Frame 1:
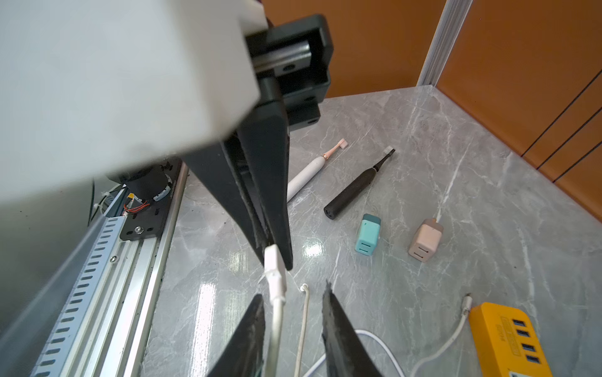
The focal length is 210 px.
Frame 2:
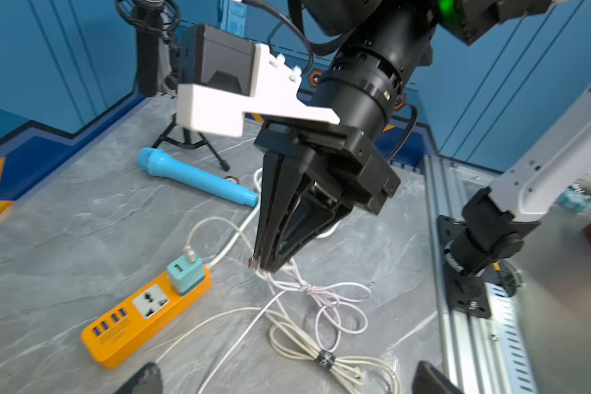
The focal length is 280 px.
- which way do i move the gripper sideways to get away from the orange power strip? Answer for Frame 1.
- left
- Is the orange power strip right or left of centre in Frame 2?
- left
